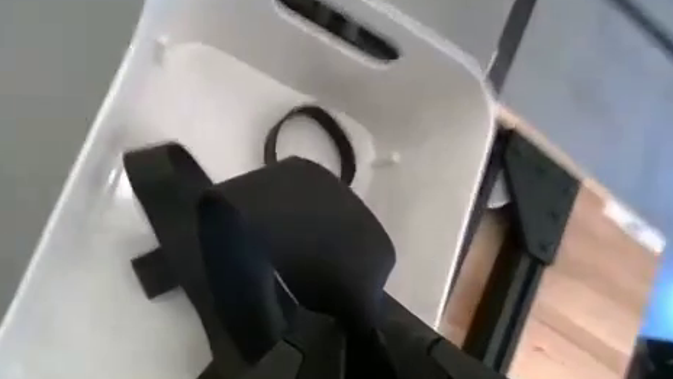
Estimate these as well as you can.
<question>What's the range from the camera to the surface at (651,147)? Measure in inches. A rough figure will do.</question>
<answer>68</answer>
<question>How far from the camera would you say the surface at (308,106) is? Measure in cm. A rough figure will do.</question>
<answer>25</answer>
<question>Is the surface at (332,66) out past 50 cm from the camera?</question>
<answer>no</answer>
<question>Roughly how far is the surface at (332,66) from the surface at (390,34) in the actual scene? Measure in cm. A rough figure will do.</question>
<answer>4</answer>
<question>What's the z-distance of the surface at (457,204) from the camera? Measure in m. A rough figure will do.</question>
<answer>0.21</answer>
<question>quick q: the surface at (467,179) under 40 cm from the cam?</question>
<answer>yes</answer>
